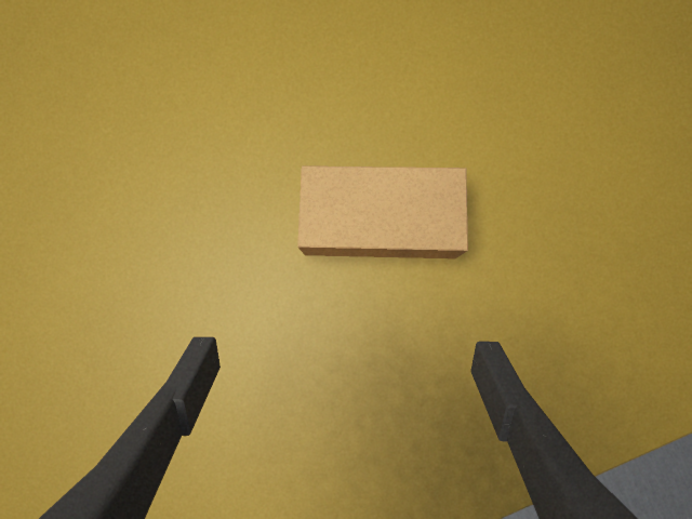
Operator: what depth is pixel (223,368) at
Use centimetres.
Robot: approximately 27.6 cm
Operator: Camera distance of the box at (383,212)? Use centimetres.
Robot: approximately 25.3 cm
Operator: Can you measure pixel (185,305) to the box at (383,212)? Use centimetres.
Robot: approximately 15.9 cm
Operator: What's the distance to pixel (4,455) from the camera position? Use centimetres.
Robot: approximately 27.2 cm
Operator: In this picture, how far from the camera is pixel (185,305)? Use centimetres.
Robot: approximately 28.4 cm
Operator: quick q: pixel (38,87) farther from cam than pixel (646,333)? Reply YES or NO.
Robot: YES
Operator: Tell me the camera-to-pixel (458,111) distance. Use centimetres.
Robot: approximately 29.9 cm
